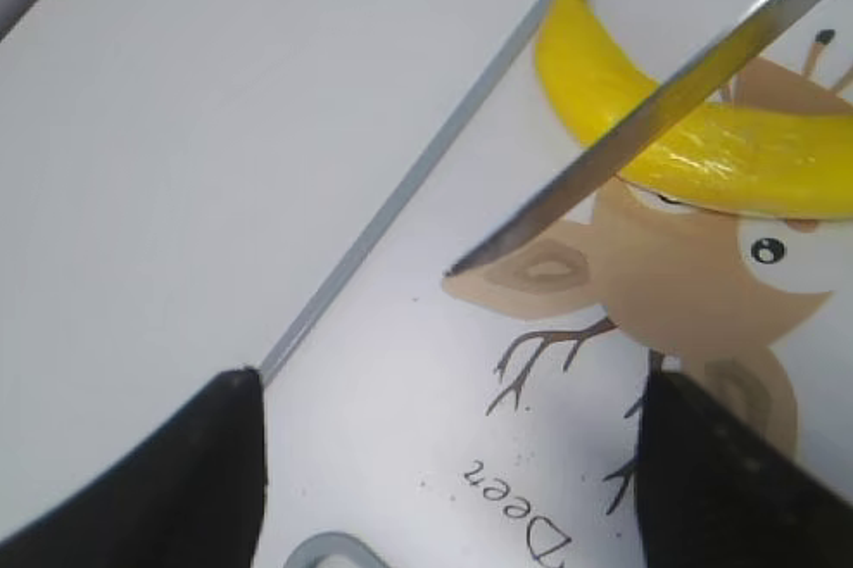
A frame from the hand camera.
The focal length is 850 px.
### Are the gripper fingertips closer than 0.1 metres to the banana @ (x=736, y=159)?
No.

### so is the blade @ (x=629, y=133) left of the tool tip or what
No.

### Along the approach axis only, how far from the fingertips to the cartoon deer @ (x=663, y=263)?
Around 0.180 metres to go.

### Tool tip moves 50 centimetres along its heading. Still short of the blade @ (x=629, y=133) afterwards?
No.

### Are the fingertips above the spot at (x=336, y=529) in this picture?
Yes.

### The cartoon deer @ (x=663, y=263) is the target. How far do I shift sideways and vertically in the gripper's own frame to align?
Move 0.080 metres right and 0.053 metres down.

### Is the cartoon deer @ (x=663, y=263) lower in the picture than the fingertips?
No.

